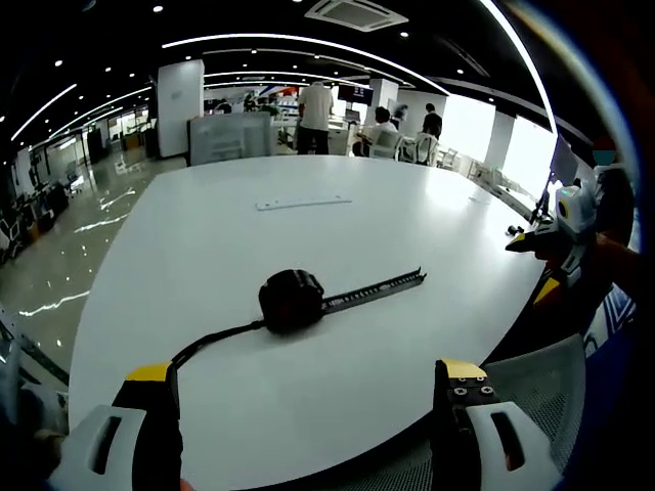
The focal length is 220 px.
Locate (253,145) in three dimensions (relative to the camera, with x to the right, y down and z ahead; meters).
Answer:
(-0.348, -0.626, 1.062)

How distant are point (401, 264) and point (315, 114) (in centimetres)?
287.5

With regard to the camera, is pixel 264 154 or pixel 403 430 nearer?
pixel 403 430

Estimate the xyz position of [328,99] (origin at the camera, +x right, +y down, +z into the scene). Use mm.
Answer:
(168, -2203, 2442)

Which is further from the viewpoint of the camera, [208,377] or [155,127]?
[155,127]

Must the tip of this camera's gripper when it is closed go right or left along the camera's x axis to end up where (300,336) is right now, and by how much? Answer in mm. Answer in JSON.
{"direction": "left", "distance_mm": 25}

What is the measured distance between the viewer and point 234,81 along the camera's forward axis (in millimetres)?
4745

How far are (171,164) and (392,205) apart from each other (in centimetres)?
468.3

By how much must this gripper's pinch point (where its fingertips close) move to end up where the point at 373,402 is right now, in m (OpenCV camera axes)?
(0.068, 0.122, 0.108)

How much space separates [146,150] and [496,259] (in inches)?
259.47

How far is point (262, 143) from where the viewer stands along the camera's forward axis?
107.6 cm

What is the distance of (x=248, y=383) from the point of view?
0.23 metres

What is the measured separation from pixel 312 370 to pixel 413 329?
17.4 cm

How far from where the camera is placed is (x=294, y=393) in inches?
9.01

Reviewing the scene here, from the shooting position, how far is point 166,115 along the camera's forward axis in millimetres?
3389

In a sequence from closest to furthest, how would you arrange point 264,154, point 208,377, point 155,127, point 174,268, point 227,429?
point 227,429, point 208,377, point 174,268, point 264,154, point 155,127

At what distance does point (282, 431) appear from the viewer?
0.620 ft

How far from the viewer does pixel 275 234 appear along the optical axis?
0.47 metres

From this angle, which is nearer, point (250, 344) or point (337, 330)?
point (250, 344)

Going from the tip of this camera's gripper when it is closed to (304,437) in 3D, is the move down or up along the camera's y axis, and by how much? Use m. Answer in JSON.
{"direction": "down", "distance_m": 0.144}

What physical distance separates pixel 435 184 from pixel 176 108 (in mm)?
5641

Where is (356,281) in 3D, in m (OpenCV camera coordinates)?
(0.073, 0.042, 0.386)

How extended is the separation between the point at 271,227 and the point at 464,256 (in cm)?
50.5

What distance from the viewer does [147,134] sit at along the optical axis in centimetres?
361.4

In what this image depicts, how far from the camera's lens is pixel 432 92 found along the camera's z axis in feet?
13.81

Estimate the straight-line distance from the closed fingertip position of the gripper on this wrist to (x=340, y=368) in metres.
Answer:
0.17

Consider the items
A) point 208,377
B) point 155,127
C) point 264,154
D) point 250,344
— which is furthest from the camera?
point 155,127
